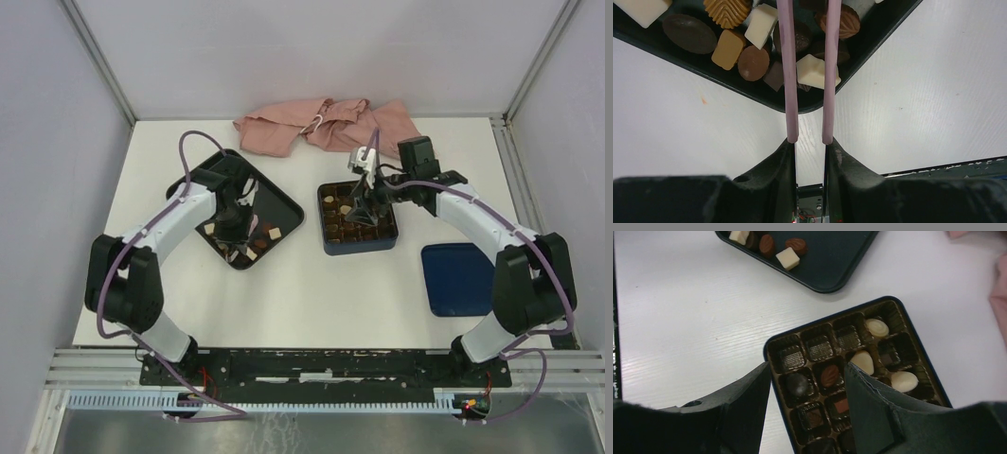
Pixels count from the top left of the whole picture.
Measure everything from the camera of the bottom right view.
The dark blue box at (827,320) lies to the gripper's right.
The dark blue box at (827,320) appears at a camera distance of 0.25 m.
